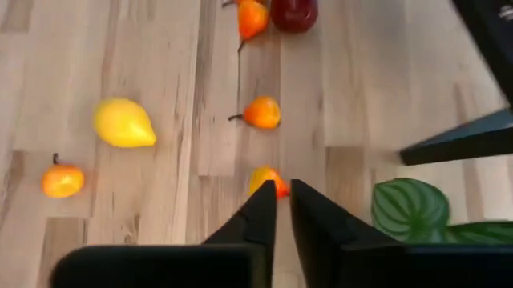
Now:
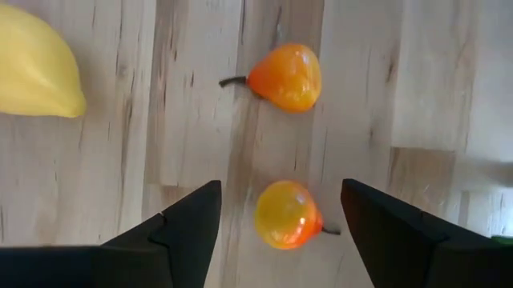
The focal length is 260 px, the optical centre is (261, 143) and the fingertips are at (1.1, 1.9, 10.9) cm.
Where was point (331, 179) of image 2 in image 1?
[292, 166]
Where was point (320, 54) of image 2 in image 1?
[280, 99]
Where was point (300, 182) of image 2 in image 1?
[274, 169]
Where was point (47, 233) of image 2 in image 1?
[137, 205]
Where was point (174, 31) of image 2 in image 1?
[204, 93]
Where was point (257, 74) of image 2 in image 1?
[247, 113]
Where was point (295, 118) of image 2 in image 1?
[269, 134]
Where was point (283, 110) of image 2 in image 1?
[262, 129]
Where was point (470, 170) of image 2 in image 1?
[373, 156]
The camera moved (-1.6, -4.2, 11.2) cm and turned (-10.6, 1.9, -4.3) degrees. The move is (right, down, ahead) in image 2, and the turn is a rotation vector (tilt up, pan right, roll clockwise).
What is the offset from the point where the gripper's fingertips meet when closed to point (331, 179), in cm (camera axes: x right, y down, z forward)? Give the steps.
In image 1: (292, 166)
Lens distortion: small
Without the rotation = (292, 166) rotated by (10.6, -1.9, 4.3) degrees = (283, 120)
Disparity in y = 120 - 179 = -59 px
Pixels from centre = 120 - 143 = -23 px
Depth = (focal length * move down - pixels from centre * move ahead) / disparity = (260 * (-4.2) - (-23) * 11.2) / (-59) = (-1092 - (-257.6)) / (-59) = -834.4 / (-59) = 14.1 cm
Right of the camera = (x - centre x) * depth / focal length = (331 - 261) * 14.1 / 260 = 3.8 cm
Down from the camera = (y - centre y) * depth / focal length = (179 - 143) * 14.1 / 260 = 2.0 cm
Offset = (right, down, depth) - fingertips = (3.8, 2.0, 14.1) - (1.1, 1.9, 10.9) = (2.7, 0.1, 3.2) cm
Would closing now pinch that exact spot? no
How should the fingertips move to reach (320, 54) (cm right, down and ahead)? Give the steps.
In image 1: (280, 99)
Lens distortion: small
Without the rotation = (280, 99) rotated by (10.6, -1.9, 4.3) degrees = (277, 49)
Disparity in x = 277 - 320 = -43 px
Pixels from centre = 277 - 261 = 16 px
Depth = (focal length * move right - pixels from centre * move ahead) / disparity = (260 * (-1.6) - 16 * 11.2) / (-43) = (-416 - 179.2) / (-43) = -595.2 / (-43) = 13.8 cm
Right of the camera = (x - centre x) * depth / focal length = (320 - 261) * 13.8 / 260 = 3.1 cm
Down from the camera = (y - centre y) * depth / focal length = (54 - 143) * 13.8 / 260 = -4.7 cm
Offset = (right, down, depth) - fingertips = (3.1, -4.7, 13.8) - (1.1, 1.9, 10.9) = (2.0, -6.6, 2.9) cm
Would closing now pinch that exact spot? no
